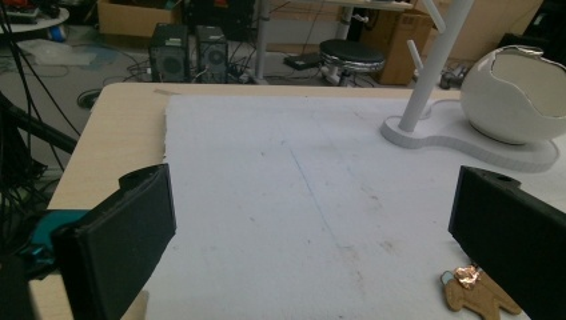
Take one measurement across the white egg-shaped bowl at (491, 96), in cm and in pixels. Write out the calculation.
Actual size ~ 13.0 cm
Edge pixels: (513, 47), (513, 143)
Apparent size = 143 - 47 = 96 px
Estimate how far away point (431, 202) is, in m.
0.283
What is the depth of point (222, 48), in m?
1.582
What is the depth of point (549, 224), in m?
0.062
